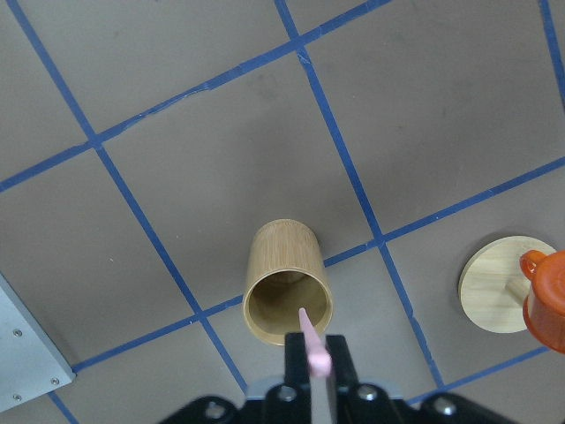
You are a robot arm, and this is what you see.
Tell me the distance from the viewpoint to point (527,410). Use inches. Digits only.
22.0
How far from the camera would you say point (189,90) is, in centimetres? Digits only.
42.4
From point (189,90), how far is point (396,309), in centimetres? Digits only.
35.1
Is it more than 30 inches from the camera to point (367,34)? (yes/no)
No.
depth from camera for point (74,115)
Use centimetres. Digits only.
43.0
